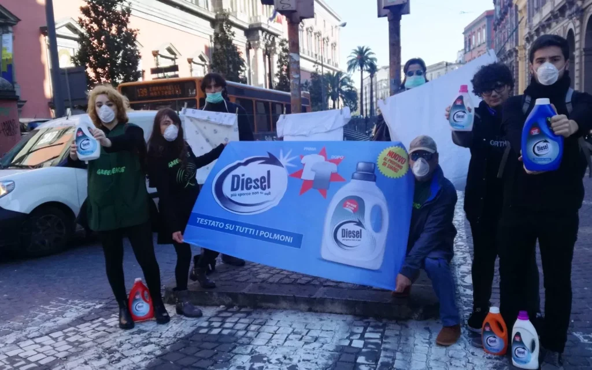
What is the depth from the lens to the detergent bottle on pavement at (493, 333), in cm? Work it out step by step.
Edges: (494, 306), (494, 355)
Actual size across the line of sight ≈ 32.4 cm
Size in the image = 355 - 306 = 49 px
Focal length ≈ 520 px
Depth = focal length · actual size / size in the image = 520 · 32.4 / 49 = 343.8 cm
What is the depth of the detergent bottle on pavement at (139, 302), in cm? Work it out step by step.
Edges: (135, 278), (145, 321)
Actual size across the line of sight ≈ 37.3 cm
Size in the image = √((145 - 135)² + (321 - 278)²) = 44 px
Depth = focal length · actual size / size in the image = 520 · 37.3 / 44 = 440.8 cm
